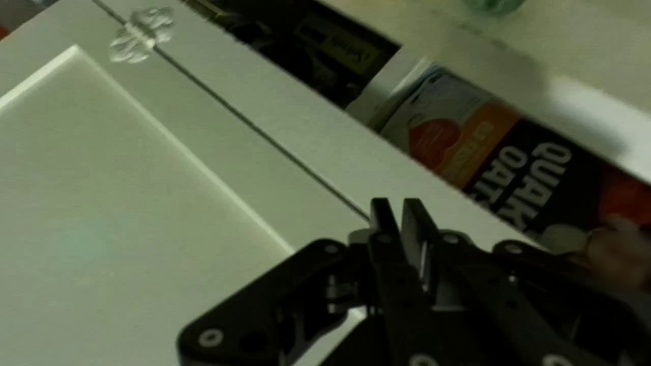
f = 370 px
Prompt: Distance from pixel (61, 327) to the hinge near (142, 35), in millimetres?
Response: 233 mm.

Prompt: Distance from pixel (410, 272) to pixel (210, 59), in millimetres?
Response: 261 mm.

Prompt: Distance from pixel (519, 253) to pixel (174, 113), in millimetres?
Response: 254 mm.

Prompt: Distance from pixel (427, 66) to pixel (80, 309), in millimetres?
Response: 287 mm.

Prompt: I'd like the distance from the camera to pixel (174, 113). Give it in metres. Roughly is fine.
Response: 0.28 m.

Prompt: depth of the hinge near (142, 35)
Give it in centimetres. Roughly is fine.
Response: 32 cm.

